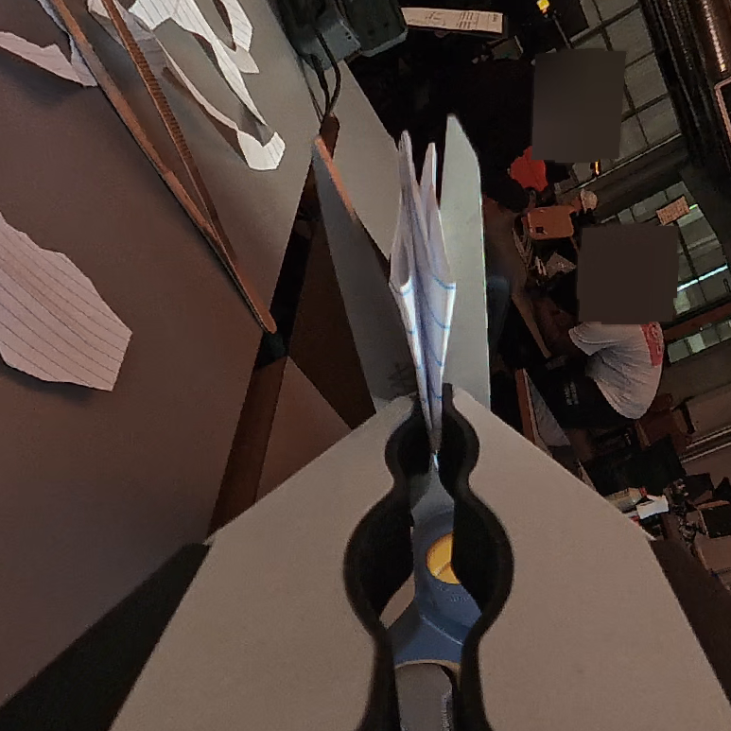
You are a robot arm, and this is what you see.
From the camera's point of view, which is nearer: pixel (182, 274) or pixel (605, 677)?
(1) pixel (182, 274) (2) pixel (605, 677)
Answer: (2) pixel (605, 677)
Tell me which of pixel (388, 217) and pixel (660, 528) is more distant from the lens.
(1) pixel (388, 217) (2) pixel (660, 528)
Answer: (2) pixel (660, 528)
Camera distance of pixel (380, 542)?
(1) 0.099 m (2) 0.197 m
Answer: (1) 0.099 m
Is the gap between the camera and pixel (78, 674) smaller than 0.03 m?
(1) No (2) Yes
Answer: (1) No
Find the depth of pixel (12, 218).
(1) 0.298 m (2) 0.180 m
Answer: (1) 0.298 m
